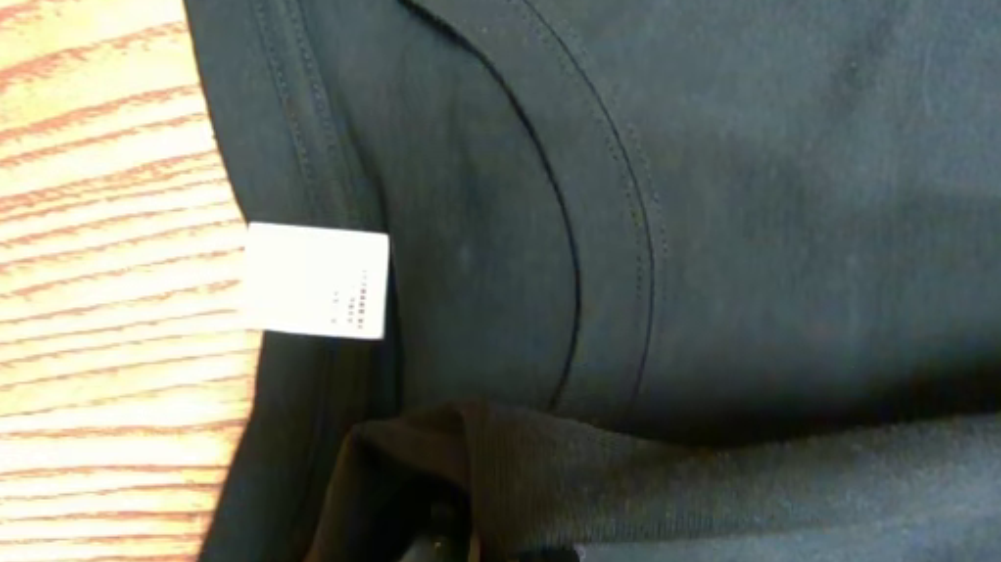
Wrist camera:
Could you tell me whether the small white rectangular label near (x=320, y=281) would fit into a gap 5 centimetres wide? yes
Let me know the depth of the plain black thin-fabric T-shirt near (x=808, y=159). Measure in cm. 17.0 centimetres or so.
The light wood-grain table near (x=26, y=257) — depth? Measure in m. The depth is 0.156 metres.
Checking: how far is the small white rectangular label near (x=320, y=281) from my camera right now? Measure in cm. I'd say 15.8 centimetres.
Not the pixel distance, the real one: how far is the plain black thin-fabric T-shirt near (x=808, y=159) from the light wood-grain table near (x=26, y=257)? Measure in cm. roughly 20.2 centimetres
